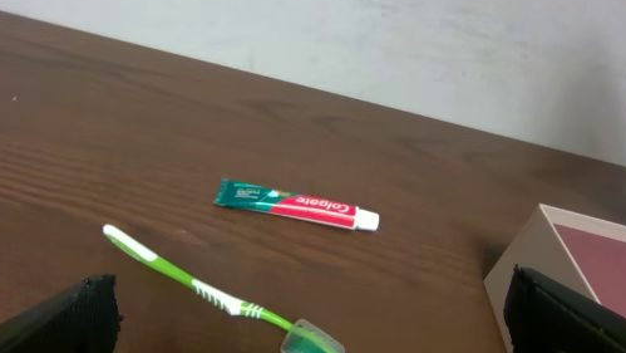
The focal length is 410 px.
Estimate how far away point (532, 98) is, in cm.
61.1
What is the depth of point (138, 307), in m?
0.26
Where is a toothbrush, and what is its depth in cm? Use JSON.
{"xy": [314, 349], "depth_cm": 25.2}
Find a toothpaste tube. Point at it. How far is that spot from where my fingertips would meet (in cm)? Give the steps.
Where the fingertips would meet: at (300, 292), depth ~ 9.5 cm
Toothpaste tube: at (244, 196), depth ~ 36.1 cm
Ahead = object depth - fingertip depth = 36.1 - 9.5 = 26.6 cm
Right of the fingertips ~ -5.2 cm
Down from the fingertips ~ 0.9 cm
Distance = sqrt(ahead**2 + right**2 + down**2) = sqrt(26.6**2 + (-5.2)**2 + 0.9**2) = 27.1 cm
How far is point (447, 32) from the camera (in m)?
0.57
